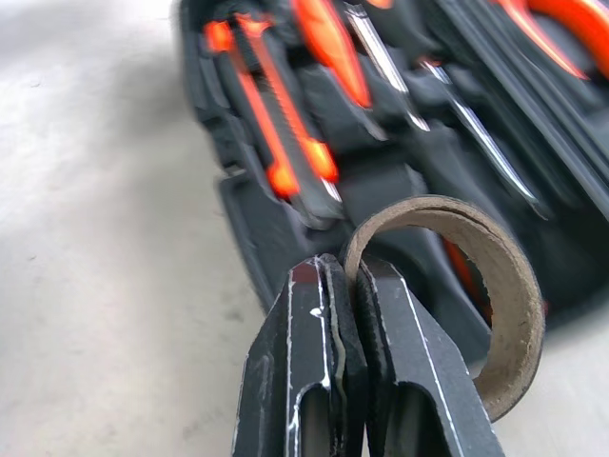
What distance separates the point at (428, 210) from point (534, 61)? No need to be exact. Say it as you would aloud.
Answer: fourteen centimetres
Can you tell how far the point at (428, 210) is from the camera? No need to be exact. Say it as you would aloud.
Answer: ten centimetres
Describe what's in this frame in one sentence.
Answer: A black gripper holds a brown cardboard-like ring by its rim, above a pale floor with an open black case of orange and metal tools.
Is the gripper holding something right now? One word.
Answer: Yes
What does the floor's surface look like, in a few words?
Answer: pale grey with faint, blotchy marks
Give me the depth of point (45, 26). No need to be exact. Say it as you would aloud.
Answer: twenty-seven centimetres
